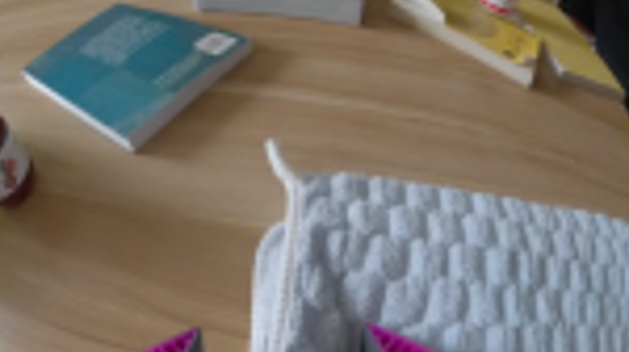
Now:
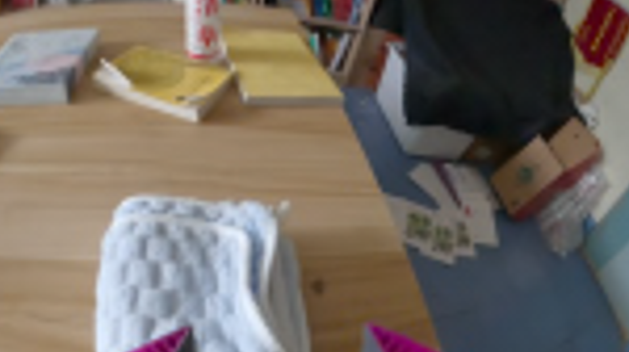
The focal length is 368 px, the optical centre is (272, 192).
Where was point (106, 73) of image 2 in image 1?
[408, 0]
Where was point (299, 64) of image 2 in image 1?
[578, 45]
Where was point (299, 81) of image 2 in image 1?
[588, 64]
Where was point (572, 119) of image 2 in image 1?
out of view
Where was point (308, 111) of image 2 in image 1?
[604, 100]
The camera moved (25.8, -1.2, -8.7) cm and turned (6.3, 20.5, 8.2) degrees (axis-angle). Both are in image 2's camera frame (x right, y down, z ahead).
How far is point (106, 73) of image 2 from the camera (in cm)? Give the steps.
Match in image 1: (408, 0)
Lens distortion: too large to triangulate
Depth by eye ≈ 53.5 cm
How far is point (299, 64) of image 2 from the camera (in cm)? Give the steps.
Match in image 1: (578, 45)
Lens distortion: too large to triangulate
Depth by eye ≈ 68.3 cm
